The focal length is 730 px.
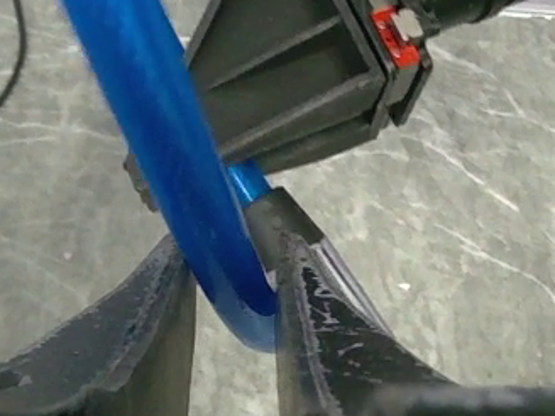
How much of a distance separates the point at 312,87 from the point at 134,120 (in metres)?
0.132

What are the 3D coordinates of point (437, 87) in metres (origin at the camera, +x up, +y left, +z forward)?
(0.094, -0.123, 0.559)

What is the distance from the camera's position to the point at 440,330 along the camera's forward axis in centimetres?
45.4

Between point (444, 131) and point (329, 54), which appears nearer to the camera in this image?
point (329, 54)

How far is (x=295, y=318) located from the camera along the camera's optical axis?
98 mm

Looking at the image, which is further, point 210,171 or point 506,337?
point 506,337

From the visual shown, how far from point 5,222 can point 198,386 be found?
18.1cm

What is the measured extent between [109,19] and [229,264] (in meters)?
0.045

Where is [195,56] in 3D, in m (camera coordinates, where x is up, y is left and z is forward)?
(0.048, 0.026, 0.228)

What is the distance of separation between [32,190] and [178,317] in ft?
1.395

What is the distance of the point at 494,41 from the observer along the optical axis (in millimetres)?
585

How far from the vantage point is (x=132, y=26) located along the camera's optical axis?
0.090 meters

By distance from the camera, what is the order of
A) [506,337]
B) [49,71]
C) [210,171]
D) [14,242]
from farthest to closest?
[49,71]
[14,242]
[506,337]
[210,171]

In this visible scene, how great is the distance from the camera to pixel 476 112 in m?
0.545

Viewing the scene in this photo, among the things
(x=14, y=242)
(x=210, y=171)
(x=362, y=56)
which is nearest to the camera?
(x=210, y=171)

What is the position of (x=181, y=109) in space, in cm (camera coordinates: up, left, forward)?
(1.4, 1.3, 9.9)

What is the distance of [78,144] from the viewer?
53.6 centimetres

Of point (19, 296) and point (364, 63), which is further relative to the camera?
point (19, 296)

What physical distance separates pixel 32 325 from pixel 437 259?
0.855 ft

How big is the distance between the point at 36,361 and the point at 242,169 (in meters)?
0.149

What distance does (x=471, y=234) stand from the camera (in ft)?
1.604

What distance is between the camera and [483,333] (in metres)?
0.452

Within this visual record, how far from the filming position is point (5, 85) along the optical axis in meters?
0.569
